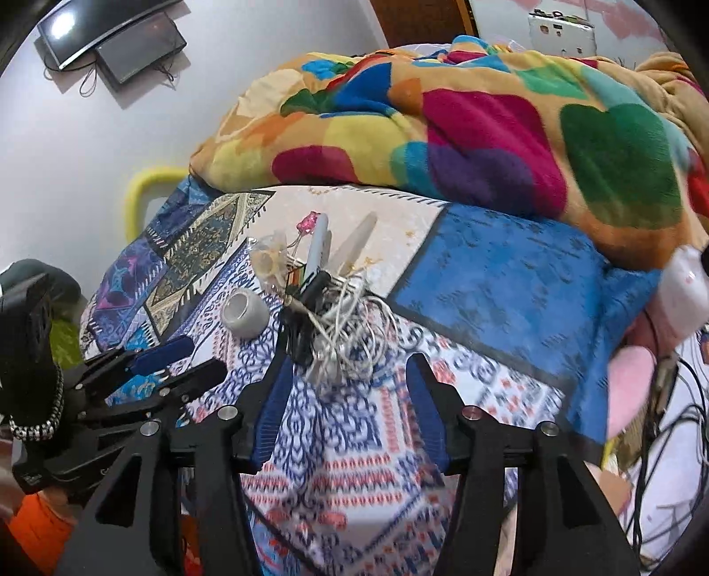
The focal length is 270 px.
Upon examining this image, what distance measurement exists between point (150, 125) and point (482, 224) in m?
1.397

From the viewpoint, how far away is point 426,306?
17.5 cm

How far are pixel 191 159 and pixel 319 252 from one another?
65.2cm

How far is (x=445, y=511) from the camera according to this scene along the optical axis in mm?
103

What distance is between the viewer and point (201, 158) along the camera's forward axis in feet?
1.816

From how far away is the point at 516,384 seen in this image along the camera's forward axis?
0.126 m

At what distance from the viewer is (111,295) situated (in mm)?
351

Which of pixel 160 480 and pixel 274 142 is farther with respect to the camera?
pixel 274 142

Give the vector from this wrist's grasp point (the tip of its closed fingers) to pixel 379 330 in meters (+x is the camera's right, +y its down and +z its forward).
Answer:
(0.020, -0.012, 0.050)

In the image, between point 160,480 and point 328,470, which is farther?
point 328,470

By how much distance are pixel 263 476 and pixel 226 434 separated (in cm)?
11.9

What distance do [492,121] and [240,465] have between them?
0.317 meters

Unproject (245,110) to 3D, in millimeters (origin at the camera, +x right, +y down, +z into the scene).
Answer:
(-244, -440, 515)

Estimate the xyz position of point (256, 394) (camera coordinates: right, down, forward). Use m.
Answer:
(-0.031, 0.035, 0.087)

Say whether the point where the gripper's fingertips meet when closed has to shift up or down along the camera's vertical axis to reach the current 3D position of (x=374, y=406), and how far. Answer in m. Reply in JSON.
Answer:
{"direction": "down", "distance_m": 0.030}

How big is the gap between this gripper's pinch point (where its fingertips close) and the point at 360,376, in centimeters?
4.1

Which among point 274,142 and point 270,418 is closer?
point 270,418

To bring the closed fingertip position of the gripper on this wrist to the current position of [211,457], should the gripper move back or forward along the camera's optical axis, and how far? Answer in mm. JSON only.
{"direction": "back", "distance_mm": 73}

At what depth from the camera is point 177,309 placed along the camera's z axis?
0.953 ft

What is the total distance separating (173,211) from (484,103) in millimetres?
651

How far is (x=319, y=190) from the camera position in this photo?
11.64 inches

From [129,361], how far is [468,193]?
1.100ft

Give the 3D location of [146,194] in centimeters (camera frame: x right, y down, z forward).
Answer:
(-90.5, -44.9, 93.4)

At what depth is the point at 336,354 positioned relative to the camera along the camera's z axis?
0.165 m

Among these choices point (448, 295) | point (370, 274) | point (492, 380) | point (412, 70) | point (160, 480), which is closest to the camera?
point (160, 480)

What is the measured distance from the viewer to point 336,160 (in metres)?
0.322

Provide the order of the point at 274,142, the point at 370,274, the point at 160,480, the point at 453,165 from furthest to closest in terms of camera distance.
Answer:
the point at 274,142, the point at 453,165, the point at 370,274, the point at 160,480
